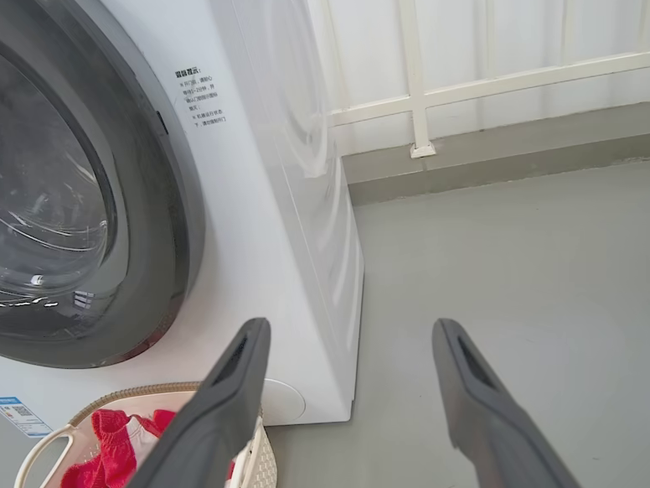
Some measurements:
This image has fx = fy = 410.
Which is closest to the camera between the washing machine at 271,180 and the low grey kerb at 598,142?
The washing machine sits closer.
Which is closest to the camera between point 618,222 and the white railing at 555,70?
Point 618,222 sits closer.
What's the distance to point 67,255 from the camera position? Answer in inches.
Roughly 20.1 inches.
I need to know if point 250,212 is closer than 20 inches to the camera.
yes
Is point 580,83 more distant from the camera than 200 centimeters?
no
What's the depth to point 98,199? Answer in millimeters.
Roughly 459 millimeters.
